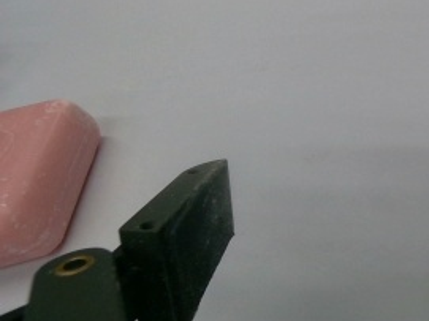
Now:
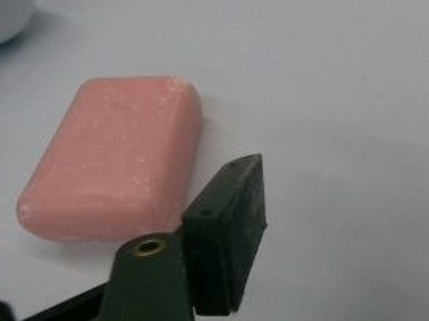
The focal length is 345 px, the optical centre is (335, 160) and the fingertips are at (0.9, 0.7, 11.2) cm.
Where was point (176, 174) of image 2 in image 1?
[52, 189]
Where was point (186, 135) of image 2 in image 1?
[67, 152]
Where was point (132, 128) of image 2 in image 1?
[0, 152]
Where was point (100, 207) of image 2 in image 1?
out of view
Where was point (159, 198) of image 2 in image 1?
[18, 212]
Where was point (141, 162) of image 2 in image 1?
[3, 181]
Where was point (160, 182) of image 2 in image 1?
[21, 197]
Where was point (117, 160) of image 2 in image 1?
out of view
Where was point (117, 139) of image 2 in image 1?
out of view
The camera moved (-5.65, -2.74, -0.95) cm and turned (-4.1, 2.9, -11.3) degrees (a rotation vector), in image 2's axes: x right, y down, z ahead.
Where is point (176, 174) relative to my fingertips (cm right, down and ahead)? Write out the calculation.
Match in image 1: (52, 189)
Lens distortion: small
Corrected for the turn = (52, 189) rotated by (4.1, -2.9, 11.3) degrees = (23, 105)
Disparity in x = 23 - 176 = -153 px
Pixels from centre = 23 - 335 = -312 px
Depth = (focal length × move right - pixels from centre × move ahead) / disparity = (345 × (-5.65) - (-312) × (-0.95)) / (-153) = (-1949.25 - 296.4) / (-153) = -2245.65 / (-153) = 14.7 cm
Right of the camera = (x - centre x) × depth / focal length = (176 - 335) × 14.7 / 345 = -6.8 cm
Down from the camera = (y - centre y) × depth / focal length = (174 - 160) × 14.7 / 345 = 0.6 cm
From the fingertips = (right, down, depth) - fingertips = (-6.8, 0.6, 14.7) - (0.9, 0.7, 11.2) = (-7.7, -0.1, 3.5) cm
Between the fingers? no
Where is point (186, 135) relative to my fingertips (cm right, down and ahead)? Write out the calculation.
Match in image 1: (67, 152)
Lens distortion: small
Corrected for the turn = (67, 152) rotated by (4.1, -2.9, 11.3) degrees = (45, 69)
Disparity in x = 45 - 186 = -141 px
Pixels from centre = 45 - 335 = -290 px
Depth = (focal length × move right - pixels from centre × move ahead) / disparity = (345 × (-5.65) - (-290) × (-0.95)) / (-141) = (-1949.25 - 275.5) / (-141) = -2224.75 / (-141) = 15.8 cm
Right of the camera = (x - centre x) × depth / focal length = (186 - 335) × 15.8 / 345 = -6.8 cm
Down from the camera = (y - centre y) × depth / focal length = (135 - 160) × 15.8 / 345 = -1.1 cm
From the fingertips = (right, down, depth) - fingertips = (-6.8, -1.1, 15.8) - (0.9, 0.7, 11.2) = (-7.7, -1.8, 4.6) cm
Between the fingers? no
